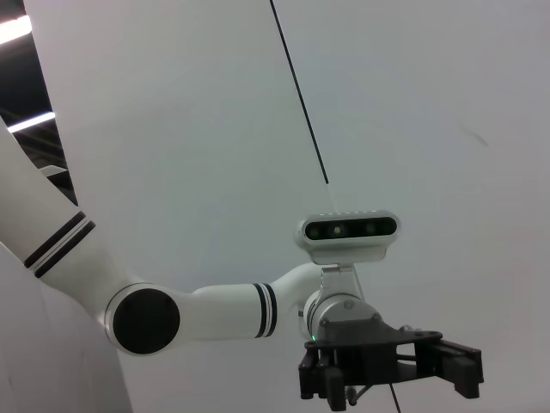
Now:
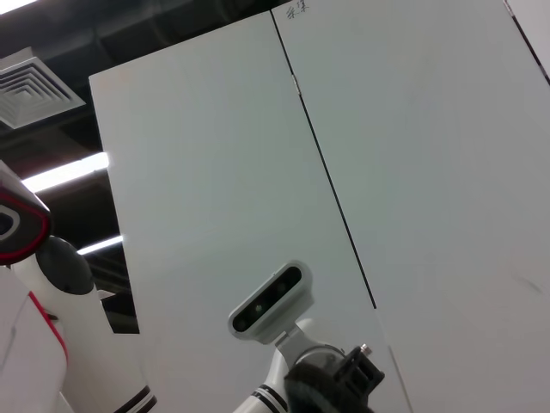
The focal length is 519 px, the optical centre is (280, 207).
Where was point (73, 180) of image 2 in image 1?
[2, 44]
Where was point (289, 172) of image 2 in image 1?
[227, 16]
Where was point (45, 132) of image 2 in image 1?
out of view
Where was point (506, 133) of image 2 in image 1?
out of view
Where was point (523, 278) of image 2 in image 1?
[466, 131]
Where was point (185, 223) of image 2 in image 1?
[112, 73]
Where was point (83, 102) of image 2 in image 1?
out of view
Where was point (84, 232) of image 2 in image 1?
[21, 103]
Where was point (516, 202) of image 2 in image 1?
[466, 52]
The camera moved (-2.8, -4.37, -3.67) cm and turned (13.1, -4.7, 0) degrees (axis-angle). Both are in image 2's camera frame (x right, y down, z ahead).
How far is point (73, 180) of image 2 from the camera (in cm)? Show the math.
Match in image 1: (2, 44)
Lens distortion: small
With the camera's turn undone = (2, 44) rotated by (-13.1, 4.7, 0) degrees = (65, 171)
Shift in y = 171 - 180 = -9 px, too small to triangulate
Depth by eye ~ 318.2 cm
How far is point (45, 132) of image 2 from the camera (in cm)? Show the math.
Match in image 1: out of view, so can't triangulate
Depth by eye ~ 279.6 cm
